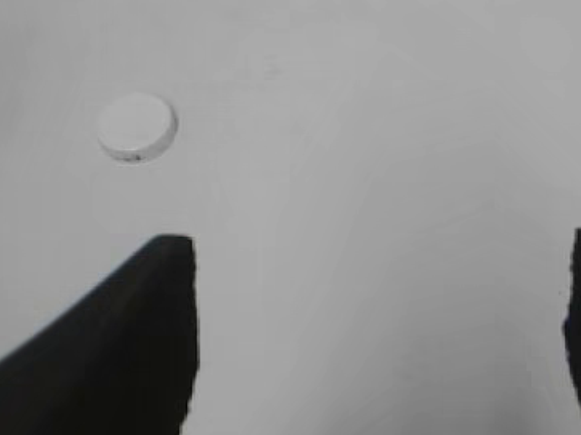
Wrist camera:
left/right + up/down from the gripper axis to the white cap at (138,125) Left by 125 mm and down by 95 mm
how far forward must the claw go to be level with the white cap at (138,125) 277 mm
